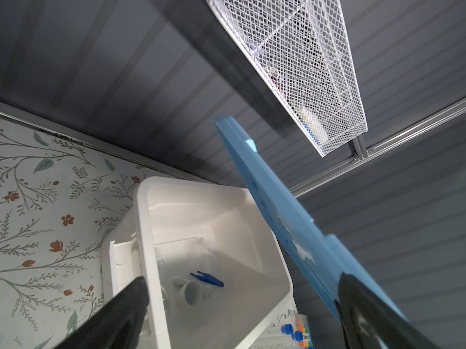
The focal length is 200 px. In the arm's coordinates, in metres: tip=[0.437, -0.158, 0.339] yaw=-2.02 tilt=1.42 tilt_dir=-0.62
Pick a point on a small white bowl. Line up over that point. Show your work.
Small white bowl: pixel (189, 293)
Where the gripper would land: below the image
Gap right in the image ≈ 0.172 m
Gap up in the image ≈ 0.118 m
Image right, in the arm's axes = (cos(yaw), sin(yaw)) = (cos(-2.02), sin(-2.02)) = (-0.434, -0.901)
Image up, in the arm's axes = (-sin(yaw), cos(yaw)) = (0.901, -0.434)
Move = gap right · image right + gap up · image up = 0.172 · (-0.434, -0.901) + 0.118 · (0.901, -0.434) = (0.032, -0.206) m
Target = tip + move = (0.437, -0.158) + (0.032, -0.206) = (0.469, -0.364) m
Distance to move = √(0.032² + (-0.206)²) = 0.208 m
Lined up before moving (within 0.02 m)? 0.208 ≥ 0.02, so no
